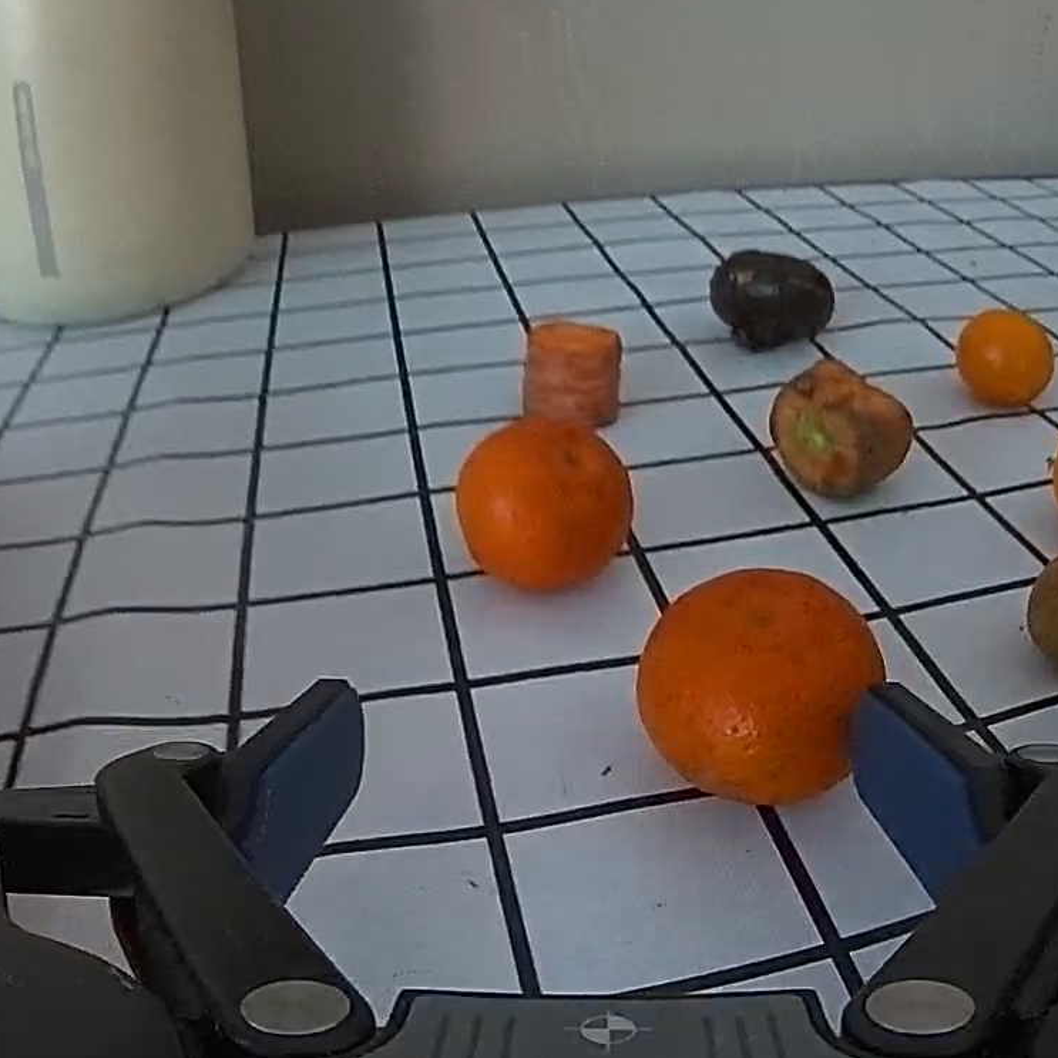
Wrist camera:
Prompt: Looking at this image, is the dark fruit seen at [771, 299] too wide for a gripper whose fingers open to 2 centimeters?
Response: yes

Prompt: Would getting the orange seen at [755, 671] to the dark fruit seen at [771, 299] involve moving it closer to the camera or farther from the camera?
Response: farther

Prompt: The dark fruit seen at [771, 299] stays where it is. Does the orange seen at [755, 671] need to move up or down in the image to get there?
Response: up

